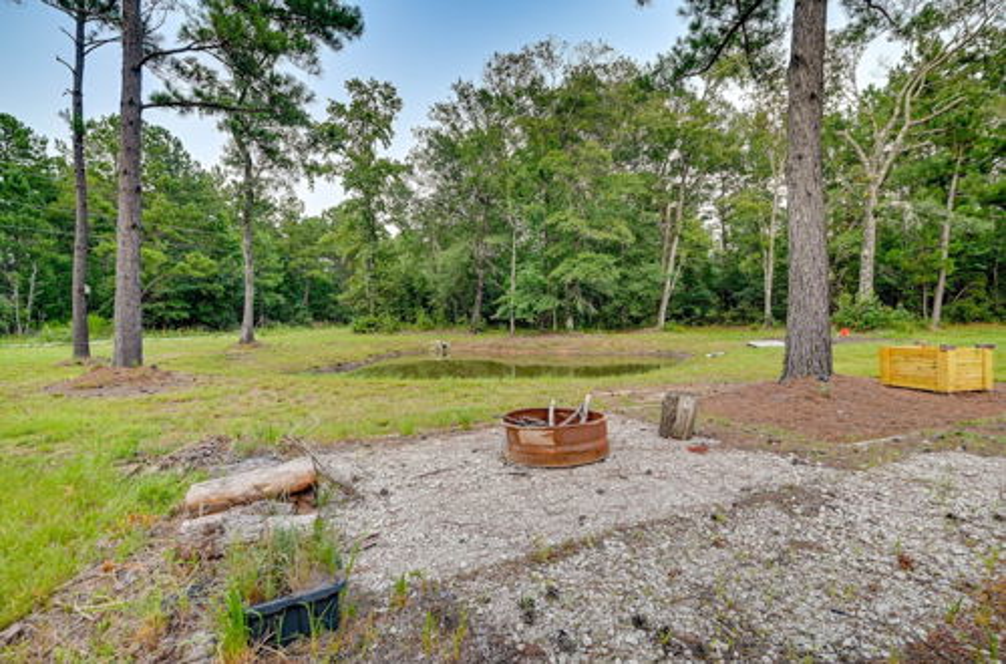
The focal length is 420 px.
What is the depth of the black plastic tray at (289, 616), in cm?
162.9
